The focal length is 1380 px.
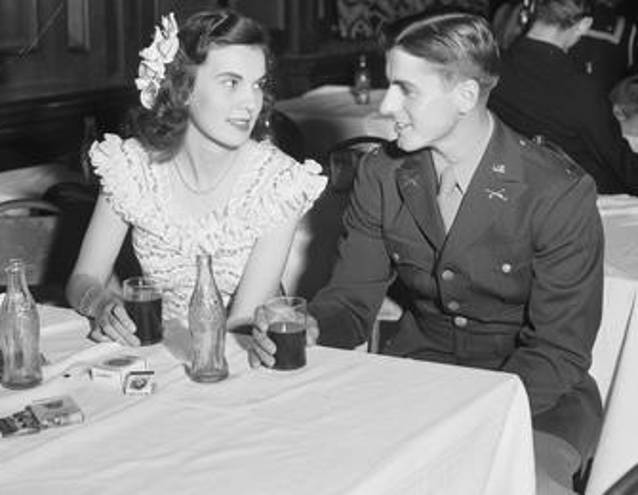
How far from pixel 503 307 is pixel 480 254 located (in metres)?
0.13

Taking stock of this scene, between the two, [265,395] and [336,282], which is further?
[336,282]

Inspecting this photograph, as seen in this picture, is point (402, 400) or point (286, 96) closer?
point (402, 400)

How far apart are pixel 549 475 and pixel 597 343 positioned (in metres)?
0.57

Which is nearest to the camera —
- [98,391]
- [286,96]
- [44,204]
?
[98,391]

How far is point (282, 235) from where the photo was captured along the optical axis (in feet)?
9.54

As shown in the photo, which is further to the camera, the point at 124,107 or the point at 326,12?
the point at 326,12

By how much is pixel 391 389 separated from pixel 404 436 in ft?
0.67

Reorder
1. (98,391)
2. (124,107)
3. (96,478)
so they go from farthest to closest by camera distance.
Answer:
(124,107) → (98,391) → (96,478)

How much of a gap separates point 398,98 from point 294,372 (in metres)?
0.69

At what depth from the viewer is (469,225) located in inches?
107

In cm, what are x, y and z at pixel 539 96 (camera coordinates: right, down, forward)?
(67, -46, 419)

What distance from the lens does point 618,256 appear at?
312 cm

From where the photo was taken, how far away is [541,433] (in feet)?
8.51

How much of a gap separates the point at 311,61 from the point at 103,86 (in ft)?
5.00

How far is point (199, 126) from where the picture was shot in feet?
9.63

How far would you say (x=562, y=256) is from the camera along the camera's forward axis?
264cm

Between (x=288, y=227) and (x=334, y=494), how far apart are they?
1.22m

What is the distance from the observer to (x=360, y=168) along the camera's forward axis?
2876 mm

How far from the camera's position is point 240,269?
2996 mm

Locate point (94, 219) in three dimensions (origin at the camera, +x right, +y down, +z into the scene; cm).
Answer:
(-49, -6, 304)

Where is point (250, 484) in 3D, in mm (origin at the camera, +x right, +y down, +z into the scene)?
(-88, 306, 1785)

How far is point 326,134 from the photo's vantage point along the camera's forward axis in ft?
18.1
